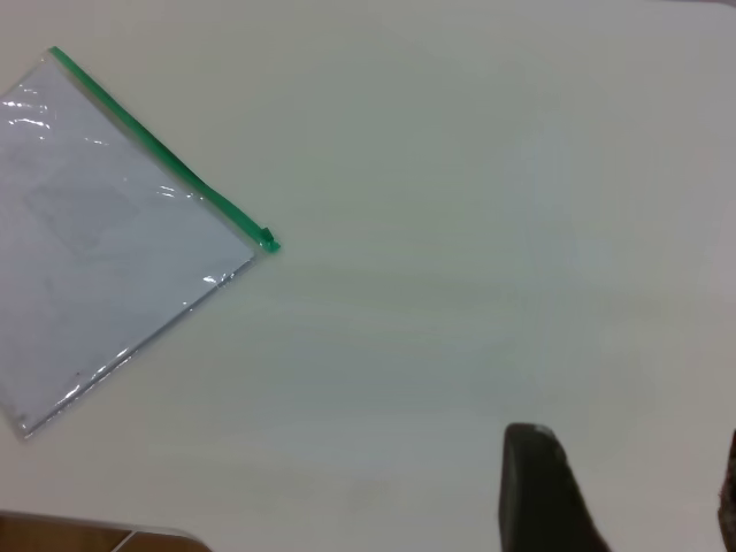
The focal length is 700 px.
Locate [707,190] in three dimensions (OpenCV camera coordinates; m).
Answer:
(0.283, -0.075, 0.577)

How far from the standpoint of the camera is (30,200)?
0.62 meters

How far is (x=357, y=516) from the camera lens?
0.46 meters

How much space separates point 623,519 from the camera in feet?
1.48

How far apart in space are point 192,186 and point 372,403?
0.26 m

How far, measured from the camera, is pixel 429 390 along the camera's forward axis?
506 mm

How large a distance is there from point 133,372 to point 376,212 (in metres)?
0.23

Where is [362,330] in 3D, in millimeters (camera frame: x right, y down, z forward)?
(1, 37, 535)

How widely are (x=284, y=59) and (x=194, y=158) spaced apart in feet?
0.46

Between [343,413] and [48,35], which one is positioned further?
[48,35]

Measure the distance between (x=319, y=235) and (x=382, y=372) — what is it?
0.14 metres

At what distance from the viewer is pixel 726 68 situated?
25.10 inches

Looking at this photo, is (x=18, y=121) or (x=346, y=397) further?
(x=18, y=121)

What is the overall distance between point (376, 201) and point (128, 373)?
9.53 inches

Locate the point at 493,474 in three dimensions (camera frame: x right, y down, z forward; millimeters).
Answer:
(89, 129, 472)

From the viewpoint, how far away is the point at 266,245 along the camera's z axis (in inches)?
22.78

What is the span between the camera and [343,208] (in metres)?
0.59

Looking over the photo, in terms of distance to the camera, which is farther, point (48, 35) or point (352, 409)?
point (48, 35)

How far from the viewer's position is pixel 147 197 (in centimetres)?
61.6

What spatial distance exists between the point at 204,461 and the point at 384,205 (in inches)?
9.95

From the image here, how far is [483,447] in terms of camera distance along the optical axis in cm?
48.2
